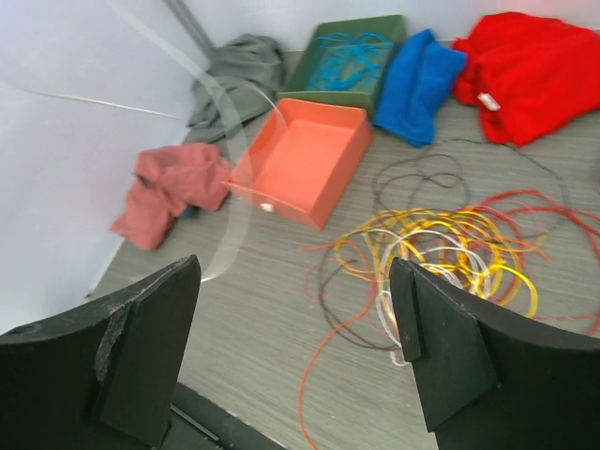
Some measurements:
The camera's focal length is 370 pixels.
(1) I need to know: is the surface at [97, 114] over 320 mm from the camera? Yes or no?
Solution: Yes.
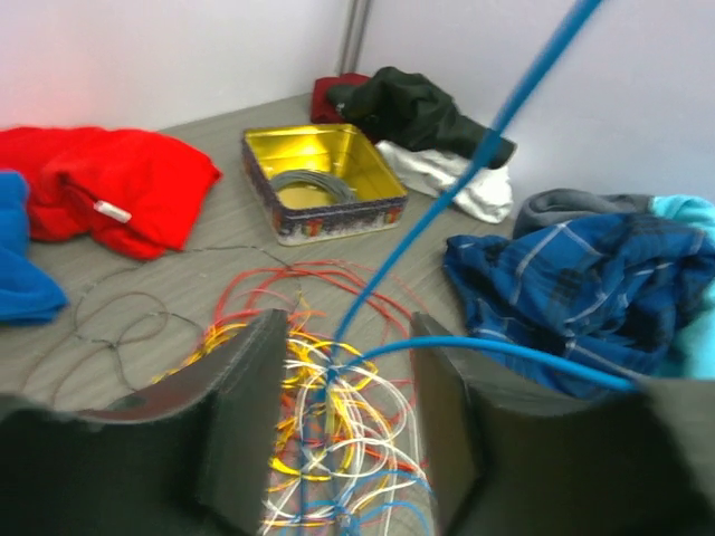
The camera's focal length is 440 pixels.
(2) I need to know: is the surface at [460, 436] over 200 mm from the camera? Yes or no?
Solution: No.
